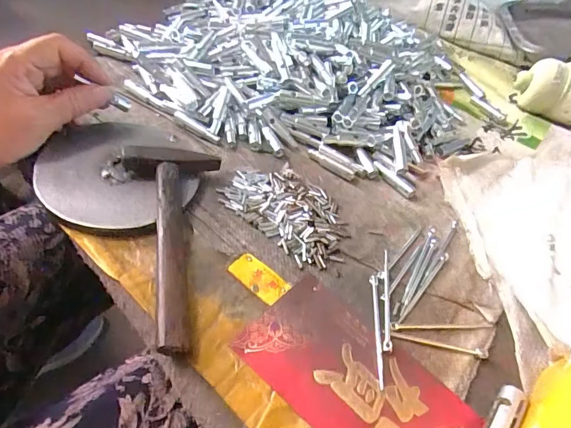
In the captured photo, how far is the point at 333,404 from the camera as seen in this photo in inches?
10.17

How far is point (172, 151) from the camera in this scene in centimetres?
34.9

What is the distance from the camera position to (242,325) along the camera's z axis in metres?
0.283

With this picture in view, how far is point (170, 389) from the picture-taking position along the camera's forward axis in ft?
1.232

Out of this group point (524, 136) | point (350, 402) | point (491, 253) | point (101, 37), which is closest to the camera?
point (350, 402)

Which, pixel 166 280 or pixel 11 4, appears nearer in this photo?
pixel 166 280

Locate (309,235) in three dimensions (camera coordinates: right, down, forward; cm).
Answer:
(2.0, 1.8, 34.4)

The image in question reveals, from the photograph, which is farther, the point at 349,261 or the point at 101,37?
the point at 101,37

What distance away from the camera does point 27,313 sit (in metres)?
0.441

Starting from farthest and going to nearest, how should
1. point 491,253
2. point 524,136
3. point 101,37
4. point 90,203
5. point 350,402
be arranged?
point 524,136, point 101,37, point 491,253, point 90,203, point 350,402

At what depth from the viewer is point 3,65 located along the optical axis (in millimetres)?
313

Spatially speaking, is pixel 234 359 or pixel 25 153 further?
pixel 25 153

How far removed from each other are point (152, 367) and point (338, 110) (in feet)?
1.036

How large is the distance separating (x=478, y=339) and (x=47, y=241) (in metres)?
0.436

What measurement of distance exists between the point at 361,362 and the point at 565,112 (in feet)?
1.436

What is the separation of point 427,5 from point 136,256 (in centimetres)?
59.5

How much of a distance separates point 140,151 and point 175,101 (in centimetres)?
9.8

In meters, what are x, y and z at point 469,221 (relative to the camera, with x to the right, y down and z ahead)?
(0.177, 0.007, 0.397)

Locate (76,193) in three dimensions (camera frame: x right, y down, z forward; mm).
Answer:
(-161, -16, 319)

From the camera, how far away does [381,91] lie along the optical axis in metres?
0.454

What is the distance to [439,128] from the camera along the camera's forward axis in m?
0.465

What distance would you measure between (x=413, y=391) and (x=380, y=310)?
6.1cm

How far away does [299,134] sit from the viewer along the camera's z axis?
0.429 m
